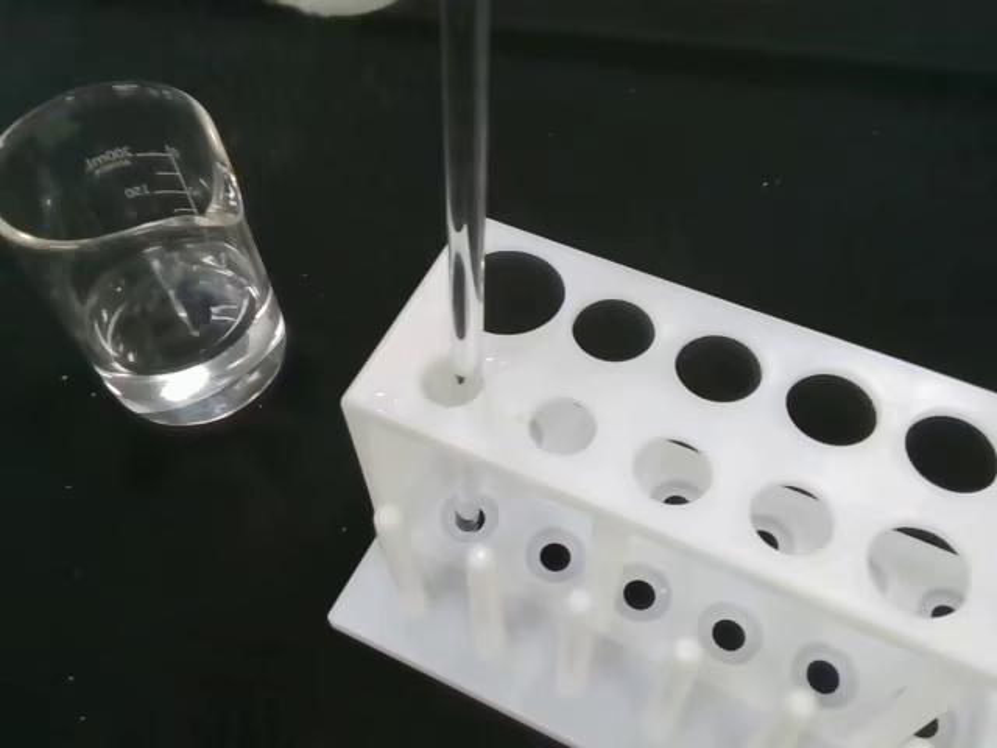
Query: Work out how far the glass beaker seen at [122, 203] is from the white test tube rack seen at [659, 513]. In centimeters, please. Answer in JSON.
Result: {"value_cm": 21.1}
